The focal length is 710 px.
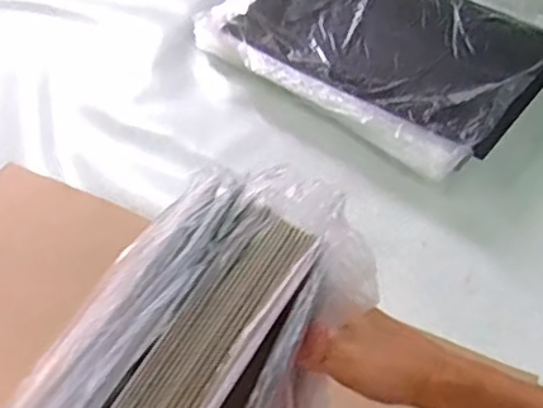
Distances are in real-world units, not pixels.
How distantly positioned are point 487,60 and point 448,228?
231 mm

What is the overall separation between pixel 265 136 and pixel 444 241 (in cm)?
24.9

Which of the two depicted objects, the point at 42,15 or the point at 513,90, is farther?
the point at 42,15

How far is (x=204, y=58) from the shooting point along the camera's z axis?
0.962 m

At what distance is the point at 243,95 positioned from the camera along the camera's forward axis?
3.003 ft

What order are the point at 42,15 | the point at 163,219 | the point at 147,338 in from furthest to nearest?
the point at 42,15 → the point at 163,219 → the point at 147,338

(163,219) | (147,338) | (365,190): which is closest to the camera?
(147,338)

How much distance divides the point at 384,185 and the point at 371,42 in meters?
0.203

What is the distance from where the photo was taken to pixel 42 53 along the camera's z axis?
0.985 meters

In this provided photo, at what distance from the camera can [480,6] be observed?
0.960m

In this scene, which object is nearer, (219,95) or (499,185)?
(499,185)

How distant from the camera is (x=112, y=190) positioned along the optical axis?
81.6cm

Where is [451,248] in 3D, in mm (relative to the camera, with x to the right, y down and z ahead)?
(198, 49, 778)

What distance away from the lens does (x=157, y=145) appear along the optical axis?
0.867m

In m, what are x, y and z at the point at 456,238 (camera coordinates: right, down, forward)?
(0.206, 0.039, 0.785)

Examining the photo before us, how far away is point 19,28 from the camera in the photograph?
102.7 centimetres

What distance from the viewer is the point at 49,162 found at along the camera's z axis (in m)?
0.846

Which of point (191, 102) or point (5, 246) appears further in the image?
point (191, 102)

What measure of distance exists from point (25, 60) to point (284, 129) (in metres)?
0.372

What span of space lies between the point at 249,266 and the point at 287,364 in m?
0.046

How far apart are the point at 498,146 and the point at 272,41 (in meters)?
0.311

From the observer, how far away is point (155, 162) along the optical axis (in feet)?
2.783

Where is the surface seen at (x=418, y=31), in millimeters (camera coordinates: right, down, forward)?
(194, -228, 935)
